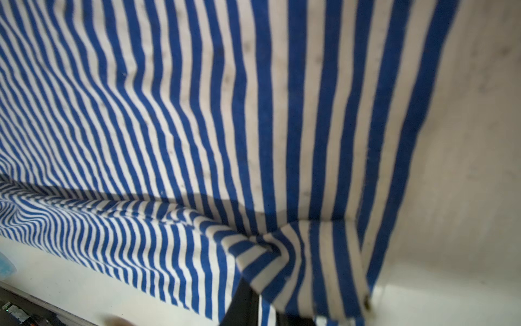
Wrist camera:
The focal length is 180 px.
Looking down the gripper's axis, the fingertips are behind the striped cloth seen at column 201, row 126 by 1.6 cm.
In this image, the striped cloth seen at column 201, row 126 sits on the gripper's left.
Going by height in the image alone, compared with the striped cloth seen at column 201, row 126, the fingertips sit lower.
